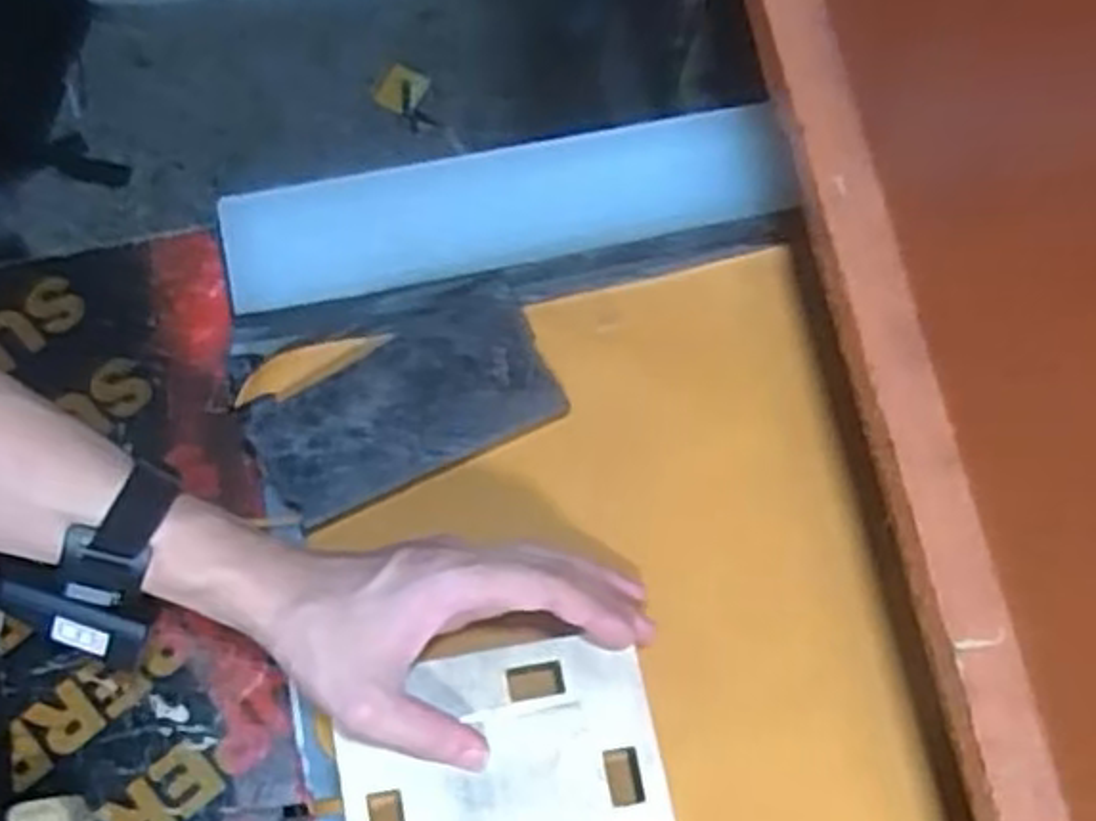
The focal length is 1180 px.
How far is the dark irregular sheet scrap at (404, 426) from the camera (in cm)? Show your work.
Opposite edges: (254, 464), (534, 334)
True size ≈ 15.5 cm
Apparent size = √((534 - 254)² + (464 - 334)²) = 309 px
Depth = focal length · true size / apparent size = 1180 · 15.5 / 309 = 59.2 cm
